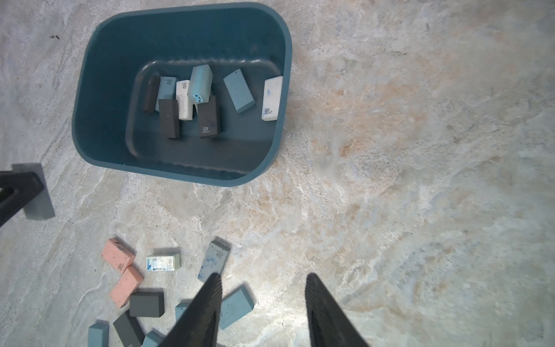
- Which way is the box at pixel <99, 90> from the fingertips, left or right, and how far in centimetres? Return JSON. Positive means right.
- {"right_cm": -20.8}
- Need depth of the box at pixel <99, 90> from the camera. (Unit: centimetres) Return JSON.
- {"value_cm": 24.2}
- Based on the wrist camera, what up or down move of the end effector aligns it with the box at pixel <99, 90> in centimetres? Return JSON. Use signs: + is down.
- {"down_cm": -6.7}
